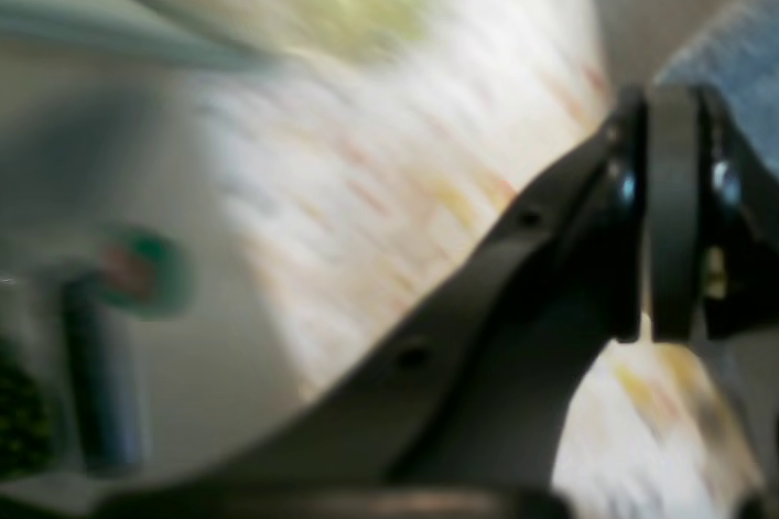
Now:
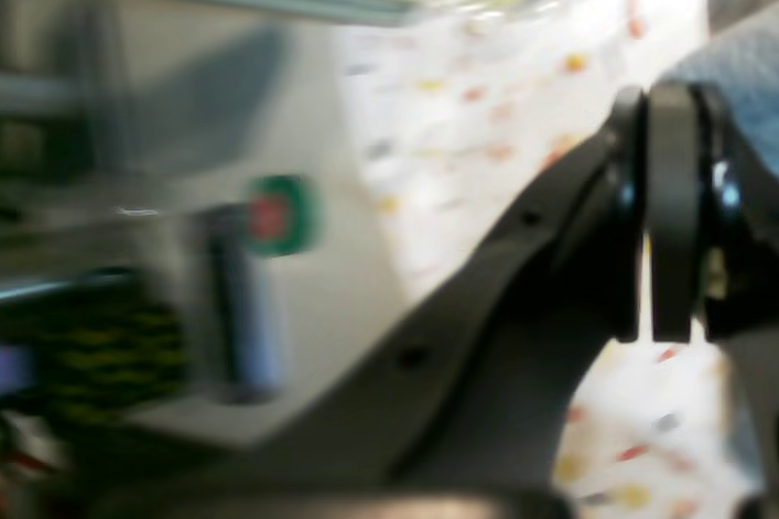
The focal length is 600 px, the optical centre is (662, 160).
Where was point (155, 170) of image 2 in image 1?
[14, 234]
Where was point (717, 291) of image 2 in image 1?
on the gripper
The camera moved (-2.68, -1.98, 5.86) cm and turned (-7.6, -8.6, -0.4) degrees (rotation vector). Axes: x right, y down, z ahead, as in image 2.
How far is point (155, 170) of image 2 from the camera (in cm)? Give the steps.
Same point in image 1: (14, 234)
Lens distortion: too large to triangulate
Estimated depth ~ 49.7 cm
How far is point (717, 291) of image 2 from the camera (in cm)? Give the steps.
Same point in image 1: it moves with the camera, so can't triangulate
Estimated depth ~ 10.0 cm
